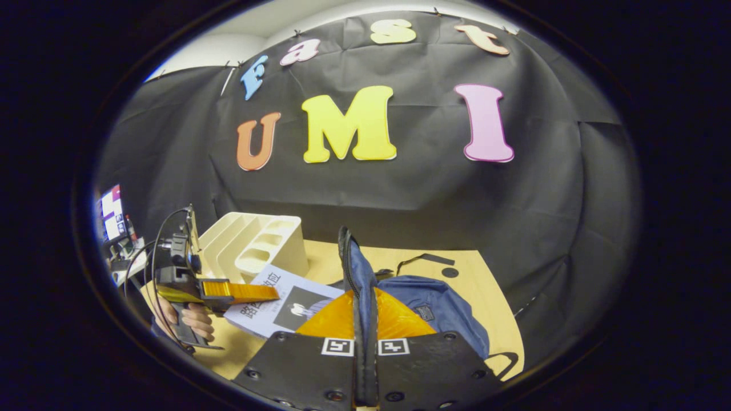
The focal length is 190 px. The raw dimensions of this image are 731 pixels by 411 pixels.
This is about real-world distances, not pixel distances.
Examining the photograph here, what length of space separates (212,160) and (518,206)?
5.285 ft

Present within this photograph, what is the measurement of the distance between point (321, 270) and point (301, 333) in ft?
1.72

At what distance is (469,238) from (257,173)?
959 millimetres

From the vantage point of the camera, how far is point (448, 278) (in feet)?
1.64

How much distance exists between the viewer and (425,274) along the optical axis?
1.750ft

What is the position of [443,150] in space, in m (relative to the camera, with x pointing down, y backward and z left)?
(-0.245, -0.493, -0.245)

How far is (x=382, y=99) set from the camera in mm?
500

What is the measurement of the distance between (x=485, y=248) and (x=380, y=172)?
49.0 cm

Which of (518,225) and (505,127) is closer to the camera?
(505,127)

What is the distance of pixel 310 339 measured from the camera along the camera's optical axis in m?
0.07

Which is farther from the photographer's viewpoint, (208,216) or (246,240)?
(208,216)

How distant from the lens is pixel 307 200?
0.72m

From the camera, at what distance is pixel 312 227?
767 millimetres

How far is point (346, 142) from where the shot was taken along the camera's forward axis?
1.967 feet

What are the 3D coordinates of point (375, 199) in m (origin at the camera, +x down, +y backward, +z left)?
(-0.089, -0.630, -0.045)

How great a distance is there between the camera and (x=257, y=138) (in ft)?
2.36

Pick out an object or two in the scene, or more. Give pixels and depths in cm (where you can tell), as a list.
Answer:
- lit screen [112,210]
- bookshelf [257,251]: 42.4 cm
- wooden table [491,309]: 34.4 cm
- book [286,297]

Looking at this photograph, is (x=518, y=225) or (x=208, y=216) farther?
(x=208, y=216)
